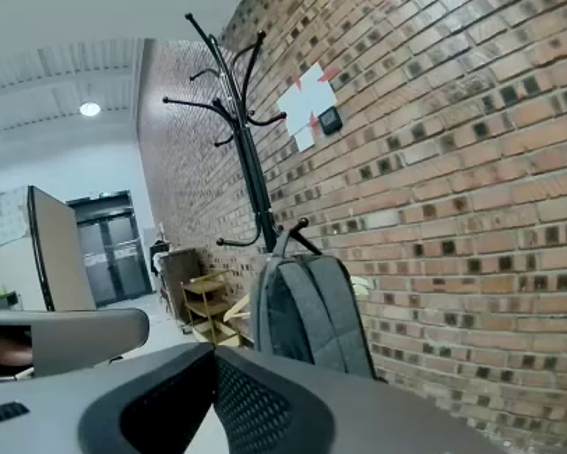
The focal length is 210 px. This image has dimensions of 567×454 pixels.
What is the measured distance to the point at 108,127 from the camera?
13.452 feet

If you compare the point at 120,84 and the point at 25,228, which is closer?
the point at 25,228

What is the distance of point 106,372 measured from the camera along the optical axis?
0.049 metres

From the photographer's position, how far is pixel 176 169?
95.17 inches

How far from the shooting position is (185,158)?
6.975 feet

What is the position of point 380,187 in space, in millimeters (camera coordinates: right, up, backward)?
(346, 138, -758)

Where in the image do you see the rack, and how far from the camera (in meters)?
[243,140], 0.541 meters

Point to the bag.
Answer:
[313, 313]

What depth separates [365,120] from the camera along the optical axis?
0.740 metres

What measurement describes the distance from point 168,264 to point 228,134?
4.995 ft

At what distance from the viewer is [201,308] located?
1751mm

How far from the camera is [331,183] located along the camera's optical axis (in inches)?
35.64

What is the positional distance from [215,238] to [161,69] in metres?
2.508

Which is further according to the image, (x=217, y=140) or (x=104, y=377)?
(x=217, y=140)

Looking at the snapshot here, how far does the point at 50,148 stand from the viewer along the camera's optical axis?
10.239 ft

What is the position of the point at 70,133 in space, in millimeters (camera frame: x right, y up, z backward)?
(-5275, 2669, -3457)

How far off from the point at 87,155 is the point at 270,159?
18.273ft

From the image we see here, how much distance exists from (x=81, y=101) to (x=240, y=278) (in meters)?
6.139

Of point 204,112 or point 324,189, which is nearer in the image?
point 324,189
